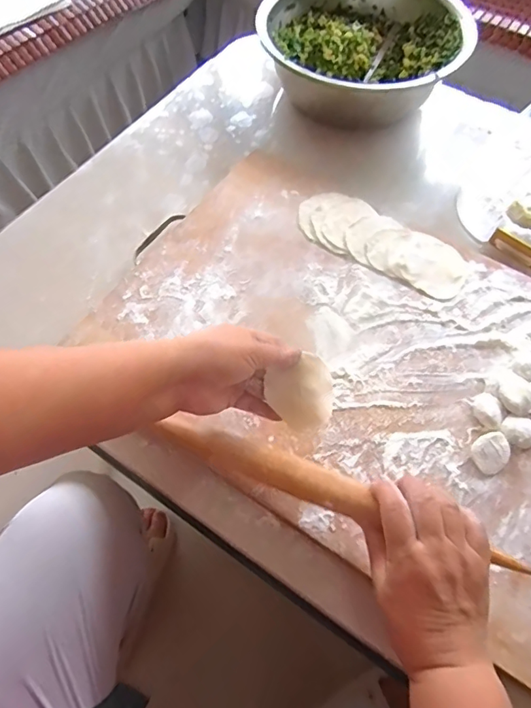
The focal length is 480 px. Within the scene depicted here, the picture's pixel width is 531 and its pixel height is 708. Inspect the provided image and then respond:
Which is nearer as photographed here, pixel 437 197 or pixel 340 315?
pixel 340 315

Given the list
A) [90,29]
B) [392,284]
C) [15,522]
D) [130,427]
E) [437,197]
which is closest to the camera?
[130,427]

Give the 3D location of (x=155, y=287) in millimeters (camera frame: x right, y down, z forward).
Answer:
(-117, -71, 510)

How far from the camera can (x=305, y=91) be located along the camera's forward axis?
2.090 feet

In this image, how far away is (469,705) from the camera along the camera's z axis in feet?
0.95

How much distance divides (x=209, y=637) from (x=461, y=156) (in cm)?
81.4

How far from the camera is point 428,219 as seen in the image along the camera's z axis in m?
0.60

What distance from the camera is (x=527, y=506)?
0.41 metres

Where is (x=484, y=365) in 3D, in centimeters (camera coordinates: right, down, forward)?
(21.2, 1.1, 47.1)

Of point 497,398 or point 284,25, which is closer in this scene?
point 497,398

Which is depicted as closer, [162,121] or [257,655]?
[162,121]

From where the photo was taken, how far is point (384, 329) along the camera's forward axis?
0.49 meters

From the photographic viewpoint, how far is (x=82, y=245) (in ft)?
1.86

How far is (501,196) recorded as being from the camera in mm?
605

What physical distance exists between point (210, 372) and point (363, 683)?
2.019 feet

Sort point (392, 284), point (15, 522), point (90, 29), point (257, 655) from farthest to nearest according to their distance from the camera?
1. point (90, 29)
2. point (257, 655)
3. point (392, 284)
4. point (15, 522)

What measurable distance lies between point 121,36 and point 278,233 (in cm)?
78.2

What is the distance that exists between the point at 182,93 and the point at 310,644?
0.85 m

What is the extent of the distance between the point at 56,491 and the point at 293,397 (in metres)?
0.24

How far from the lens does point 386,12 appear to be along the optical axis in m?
0.70

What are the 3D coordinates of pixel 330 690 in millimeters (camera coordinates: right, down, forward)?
(95, 495, 718)

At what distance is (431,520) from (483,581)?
0.05 meters

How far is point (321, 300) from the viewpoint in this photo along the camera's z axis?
19.96 inches
